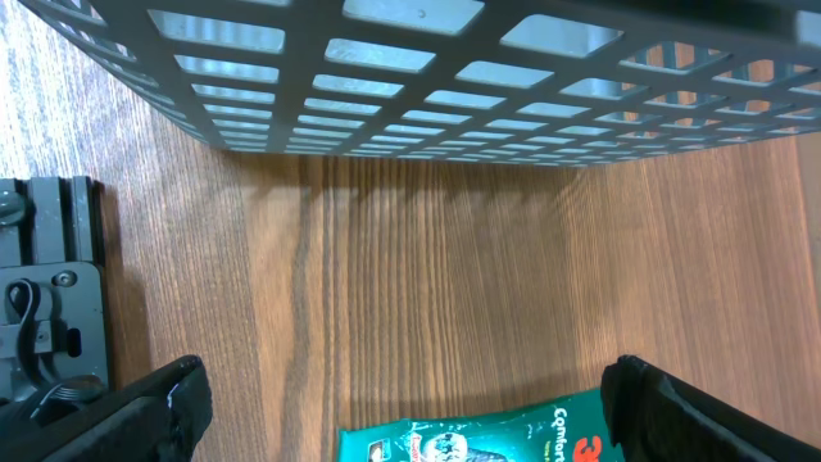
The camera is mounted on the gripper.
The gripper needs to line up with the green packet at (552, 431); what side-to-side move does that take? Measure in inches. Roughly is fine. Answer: right: 5
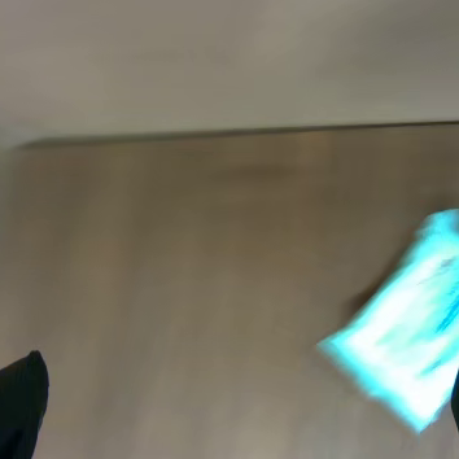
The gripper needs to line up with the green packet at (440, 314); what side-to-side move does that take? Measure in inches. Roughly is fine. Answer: right: 5
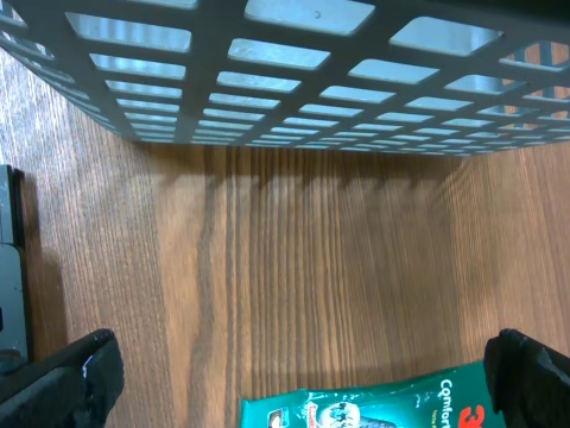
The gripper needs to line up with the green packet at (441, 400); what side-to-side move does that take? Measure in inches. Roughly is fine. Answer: right: 5
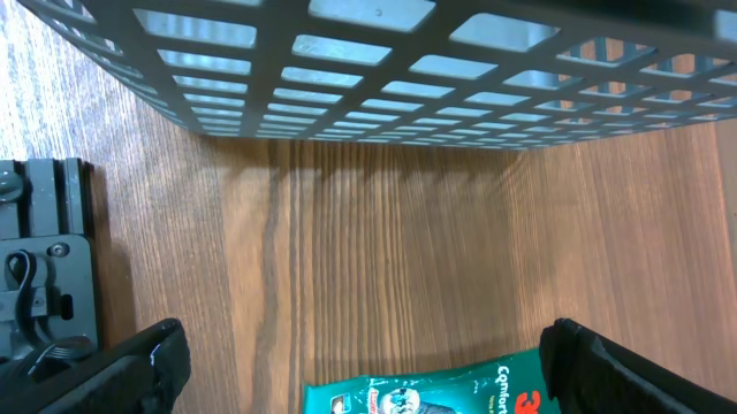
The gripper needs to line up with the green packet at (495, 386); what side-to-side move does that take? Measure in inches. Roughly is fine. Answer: right: 5
